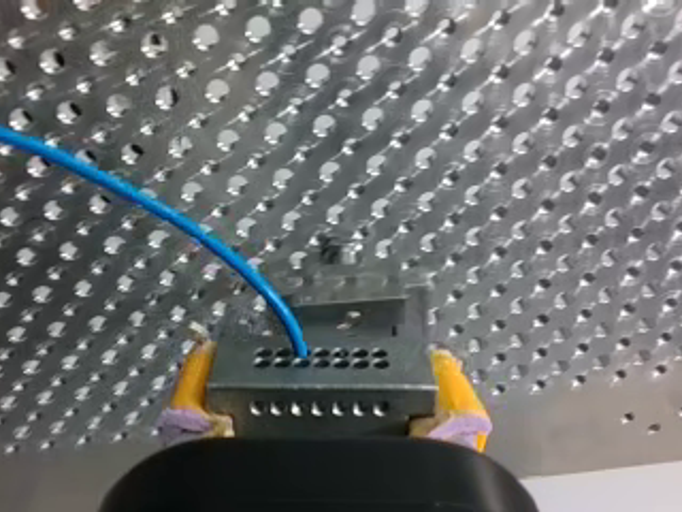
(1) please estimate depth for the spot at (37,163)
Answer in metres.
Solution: The distance between the lens and the spot at (37,163) is 0.267 m.
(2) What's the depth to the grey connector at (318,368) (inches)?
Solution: The distance from the camera to the grey connector at (318,368) is 4.6 in.
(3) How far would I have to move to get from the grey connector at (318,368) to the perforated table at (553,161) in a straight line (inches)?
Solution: Measured in 3D, the distance from the grey connector at (318,368) to the perforated table at (553,161) is 7.6 in.
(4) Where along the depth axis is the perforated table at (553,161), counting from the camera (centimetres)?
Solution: The range from the camera to the perforated table at (553,161) is 27.6 cm.
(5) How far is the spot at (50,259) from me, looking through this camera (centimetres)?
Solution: The range from the camera to the spot at (50,259) is 28.7 cm.
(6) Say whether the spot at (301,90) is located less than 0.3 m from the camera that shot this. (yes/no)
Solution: Yes.
